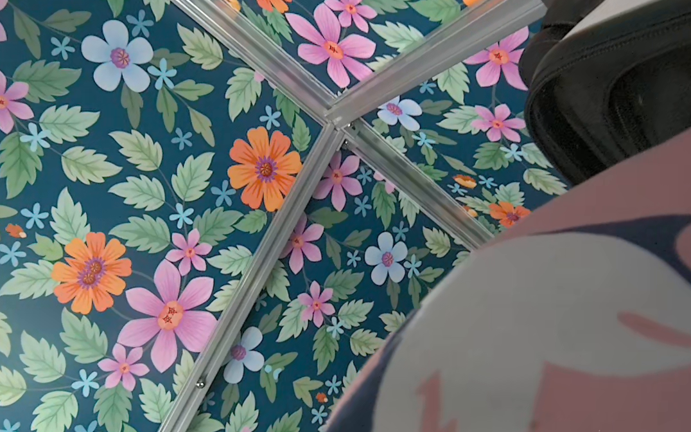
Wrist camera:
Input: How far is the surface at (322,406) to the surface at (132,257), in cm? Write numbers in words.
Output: thirty-eight centimetres
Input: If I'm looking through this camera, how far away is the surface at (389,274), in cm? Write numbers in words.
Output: seventy-eight centimetres
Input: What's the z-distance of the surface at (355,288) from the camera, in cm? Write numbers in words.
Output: seventy-five centimetres
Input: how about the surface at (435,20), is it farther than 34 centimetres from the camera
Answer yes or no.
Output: yes
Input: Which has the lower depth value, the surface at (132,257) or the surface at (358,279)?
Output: the surface at (132,257)
